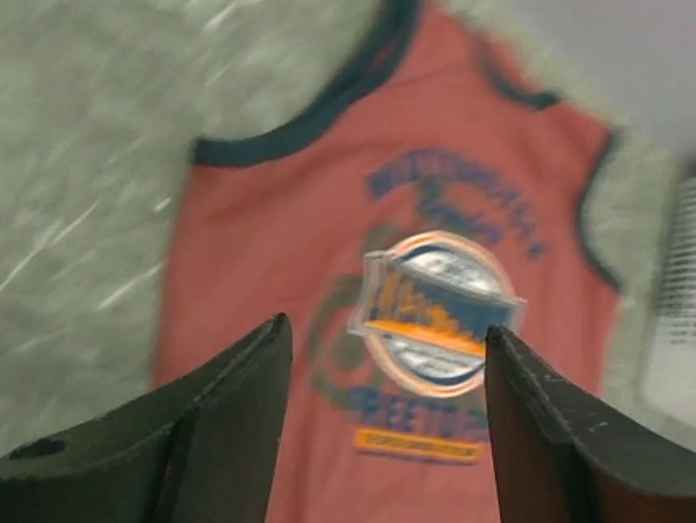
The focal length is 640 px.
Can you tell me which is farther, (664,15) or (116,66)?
(664,15)

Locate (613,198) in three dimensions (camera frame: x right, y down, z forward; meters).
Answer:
(0.292, -0.069, 0.677)

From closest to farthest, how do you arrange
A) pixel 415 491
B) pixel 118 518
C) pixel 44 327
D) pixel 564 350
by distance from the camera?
pixel 118 518 → pixel 44 327 → pixel 415 491 → pixel 564 350

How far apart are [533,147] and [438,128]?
0.390 feet

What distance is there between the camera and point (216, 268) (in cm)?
40.5

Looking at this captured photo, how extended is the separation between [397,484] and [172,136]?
303 mm

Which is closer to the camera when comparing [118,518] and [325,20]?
[118,518]

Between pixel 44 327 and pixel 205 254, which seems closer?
pixel 44 327

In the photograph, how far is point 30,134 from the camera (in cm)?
34.5

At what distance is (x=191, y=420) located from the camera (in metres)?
0.090

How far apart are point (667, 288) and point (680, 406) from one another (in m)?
0.139

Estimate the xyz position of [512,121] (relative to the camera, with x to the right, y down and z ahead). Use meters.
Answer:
(0.147, -0.125, 0.561)

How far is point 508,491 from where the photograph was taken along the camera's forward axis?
10.9 centimetres

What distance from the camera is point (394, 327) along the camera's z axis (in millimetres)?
488

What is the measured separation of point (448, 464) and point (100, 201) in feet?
1.107

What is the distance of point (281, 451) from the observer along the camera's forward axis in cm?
43.0

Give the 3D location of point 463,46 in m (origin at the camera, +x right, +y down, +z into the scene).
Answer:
(0.096, -0.178, 0.522)

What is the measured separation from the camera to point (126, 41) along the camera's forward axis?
37.3 cm

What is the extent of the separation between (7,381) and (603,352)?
0.555 m

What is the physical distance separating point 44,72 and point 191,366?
18.1 centimetres

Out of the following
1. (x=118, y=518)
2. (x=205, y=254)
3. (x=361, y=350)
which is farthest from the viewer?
(x=361, y=350)

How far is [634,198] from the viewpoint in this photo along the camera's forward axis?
0.703m

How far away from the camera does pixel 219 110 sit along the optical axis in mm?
406
